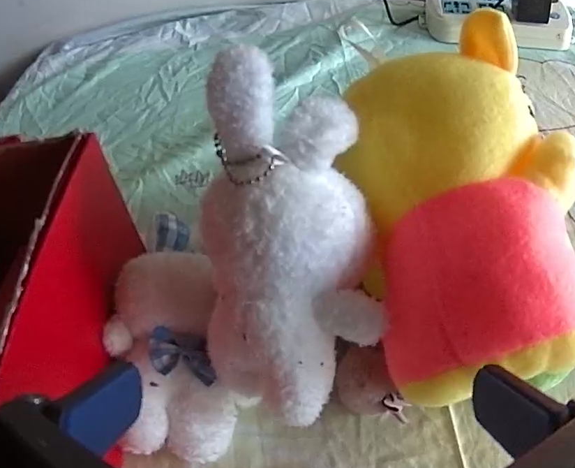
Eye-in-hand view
how far the blue checked bow at (x=165, y=337) from the white power strip at (x=541, y=35)
A rough figure will do. Don't use digits.
=> four hundred seventy-eight millimetres
how far the red cardboard box at (x=67, y=260) from the white rabbit at (x=276, y=253)
A rough figure will do. Don't use digits.
=> one hundred five millimetres
how far the spot at (x=477, y=163) from the spot at (x=153, y=417)
A rough figure will do. Don't use digits.
=> one hundred ninety-seven millimetres
